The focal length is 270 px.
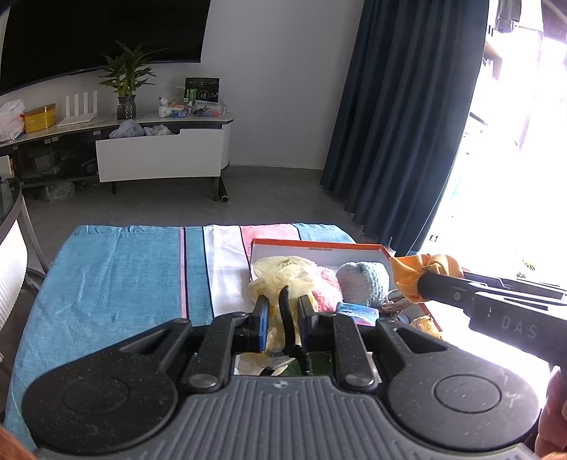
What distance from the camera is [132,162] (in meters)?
1.006

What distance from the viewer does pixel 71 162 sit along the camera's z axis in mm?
1010

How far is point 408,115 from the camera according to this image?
38.13 inches

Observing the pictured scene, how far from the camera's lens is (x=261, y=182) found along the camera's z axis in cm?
165.2

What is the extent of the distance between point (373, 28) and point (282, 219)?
1.246 meters

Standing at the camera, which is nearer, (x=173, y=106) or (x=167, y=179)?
(x=173, y=106)

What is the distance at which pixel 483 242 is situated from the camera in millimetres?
1486

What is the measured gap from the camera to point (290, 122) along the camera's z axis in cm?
158.9

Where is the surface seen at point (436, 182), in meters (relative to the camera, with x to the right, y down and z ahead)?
(0.613, -0.237, 0.903)

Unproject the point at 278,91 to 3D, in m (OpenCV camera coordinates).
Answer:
(-0.026, -0.928, 1.429)

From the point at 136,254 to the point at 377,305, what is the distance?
1.261 feet

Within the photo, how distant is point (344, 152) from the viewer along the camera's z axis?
5.036 feet

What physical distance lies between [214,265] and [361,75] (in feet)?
4.749

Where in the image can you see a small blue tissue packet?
[356, 311]

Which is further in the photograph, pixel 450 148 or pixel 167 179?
pixel 167 179

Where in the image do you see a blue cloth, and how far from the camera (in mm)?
[117, 279], 338 mm

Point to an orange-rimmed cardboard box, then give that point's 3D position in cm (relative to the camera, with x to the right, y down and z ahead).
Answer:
(319, 244), at (5.8, 0.3, 41.5)

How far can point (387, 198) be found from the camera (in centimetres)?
116.9

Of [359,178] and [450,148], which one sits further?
[359,178]

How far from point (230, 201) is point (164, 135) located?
53.2 cm

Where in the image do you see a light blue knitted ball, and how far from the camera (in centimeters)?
(363, 282), 33.4 centimeters
